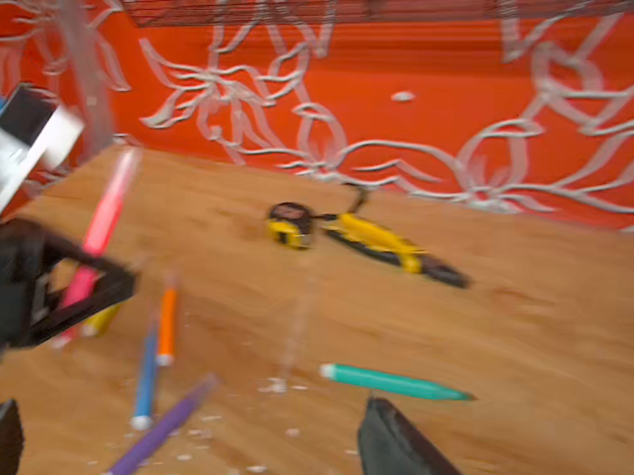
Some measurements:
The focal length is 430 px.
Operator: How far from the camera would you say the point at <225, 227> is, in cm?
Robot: It's 64.8 cm away.
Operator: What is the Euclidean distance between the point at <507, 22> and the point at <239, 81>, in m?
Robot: My estimate is 0.384 m.
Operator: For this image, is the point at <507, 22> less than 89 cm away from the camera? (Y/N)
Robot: Y
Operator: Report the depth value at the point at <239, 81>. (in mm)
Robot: That's 730 mm.
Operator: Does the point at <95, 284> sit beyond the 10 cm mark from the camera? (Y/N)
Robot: Y
